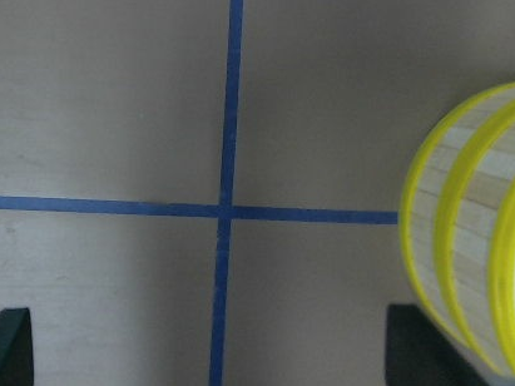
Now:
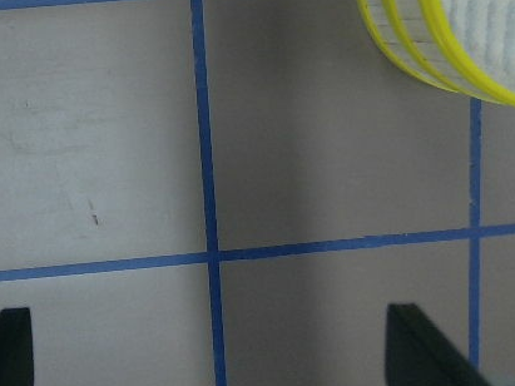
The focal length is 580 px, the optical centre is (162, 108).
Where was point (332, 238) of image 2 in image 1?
out of view
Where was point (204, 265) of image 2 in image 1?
out of view
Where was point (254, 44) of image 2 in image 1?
[283, 280]
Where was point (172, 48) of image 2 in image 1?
[190, 273]
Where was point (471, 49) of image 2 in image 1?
out of view
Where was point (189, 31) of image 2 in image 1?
[212, 258]
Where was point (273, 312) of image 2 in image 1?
out of view
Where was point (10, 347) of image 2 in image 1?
on the gripper
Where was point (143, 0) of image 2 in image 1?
[165, 217]
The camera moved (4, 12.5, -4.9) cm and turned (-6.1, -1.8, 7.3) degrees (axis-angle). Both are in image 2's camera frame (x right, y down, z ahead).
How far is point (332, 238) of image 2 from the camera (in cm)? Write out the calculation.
Same point in image 1: out of view, so can't triangulate
Depth: about 52.7 cm
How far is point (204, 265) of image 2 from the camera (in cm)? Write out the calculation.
Same point in image 1: out of view, so can't triangulate
Depth: about 52.6 cm
